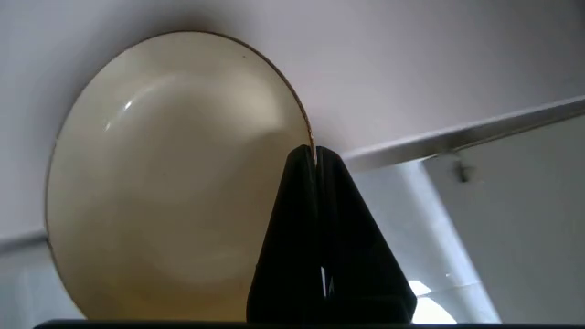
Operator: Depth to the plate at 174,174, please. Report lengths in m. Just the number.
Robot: 0.175
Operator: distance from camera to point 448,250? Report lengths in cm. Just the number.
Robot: 54.1
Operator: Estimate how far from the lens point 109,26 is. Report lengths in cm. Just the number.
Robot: 20.1
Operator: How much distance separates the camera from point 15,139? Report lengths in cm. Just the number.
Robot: 20.0
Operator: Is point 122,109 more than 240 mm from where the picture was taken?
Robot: no
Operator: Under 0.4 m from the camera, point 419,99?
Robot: yes
